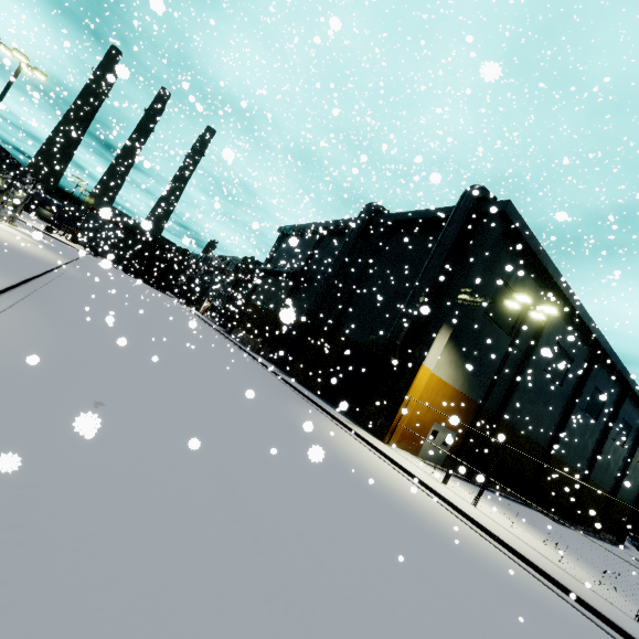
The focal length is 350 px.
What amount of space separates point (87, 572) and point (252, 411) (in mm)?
9081

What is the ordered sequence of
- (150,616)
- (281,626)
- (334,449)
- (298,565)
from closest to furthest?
(150,616)
(281,626)
(298,565)
(334,449)

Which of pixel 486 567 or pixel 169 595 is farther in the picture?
pixel 486 567

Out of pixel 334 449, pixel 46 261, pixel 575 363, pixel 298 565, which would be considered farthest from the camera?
pixel 575 363

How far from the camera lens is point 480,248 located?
21010 mm

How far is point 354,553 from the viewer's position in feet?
19.3

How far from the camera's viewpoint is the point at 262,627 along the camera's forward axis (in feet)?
11.1

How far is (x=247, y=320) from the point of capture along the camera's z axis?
4308cm

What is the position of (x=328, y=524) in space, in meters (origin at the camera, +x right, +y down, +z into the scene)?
(0.16, 3.81, 6.44)

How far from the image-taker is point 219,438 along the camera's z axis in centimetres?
781

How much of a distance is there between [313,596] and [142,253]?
69590mm

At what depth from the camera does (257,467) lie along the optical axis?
7359mm

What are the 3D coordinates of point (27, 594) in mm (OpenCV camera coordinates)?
(-2195, 2064, 2563)

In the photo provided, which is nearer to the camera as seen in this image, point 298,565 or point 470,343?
point 298,565

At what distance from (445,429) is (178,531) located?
22.2m

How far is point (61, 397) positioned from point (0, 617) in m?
4.15

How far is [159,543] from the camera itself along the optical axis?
3.76 m

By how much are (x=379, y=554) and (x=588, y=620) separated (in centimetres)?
729

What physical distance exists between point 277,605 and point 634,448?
5522 cm

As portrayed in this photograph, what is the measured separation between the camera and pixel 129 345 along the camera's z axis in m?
12.0

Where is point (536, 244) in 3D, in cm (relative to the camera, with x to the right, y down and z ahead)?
(1386, -476, 2287)

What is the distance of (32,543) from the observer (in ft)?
9.80
